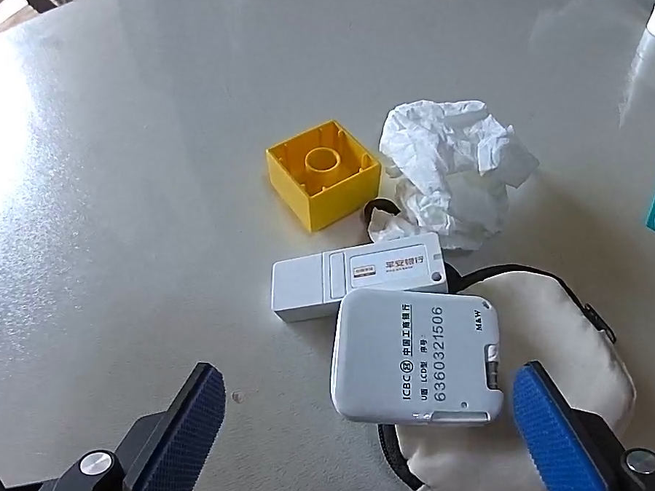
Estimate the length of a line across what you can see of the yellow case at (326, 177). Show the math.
True span ≈ 3.7 cm
Edge pixels: (303, 132), (346, 215)
Apparent span = sqrt((346 - 303)^2 + (215 - 132)^2) = 93 px
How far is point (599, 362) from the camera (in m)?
0.130
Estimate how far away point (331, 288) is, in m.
0.141
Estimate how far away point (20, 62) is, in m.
0.243
